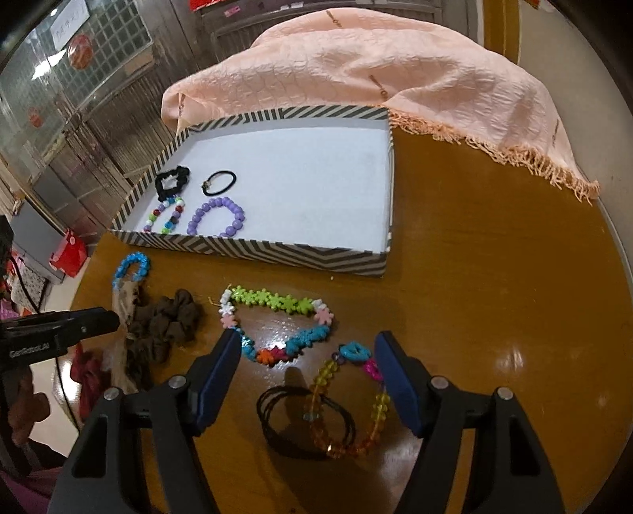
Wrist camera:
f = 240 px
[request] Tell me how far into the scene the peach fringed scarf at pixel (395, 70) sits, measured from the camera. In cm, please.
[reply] Depth: 25.4 cm.
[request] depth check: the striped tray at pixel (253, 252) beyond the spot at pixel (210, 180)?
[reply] No.
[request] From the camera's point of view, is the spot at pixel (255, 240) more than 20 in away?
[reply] No.
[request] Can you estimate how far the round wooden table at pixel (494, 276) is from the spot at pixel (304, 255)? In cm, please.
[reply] Around 16.2 cm.
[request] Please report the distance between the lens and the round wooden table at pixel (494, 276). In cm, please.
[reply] That's 15.9 cm.
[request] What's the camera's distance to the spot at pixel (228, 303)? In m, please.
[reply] Looks like 0.188 m.
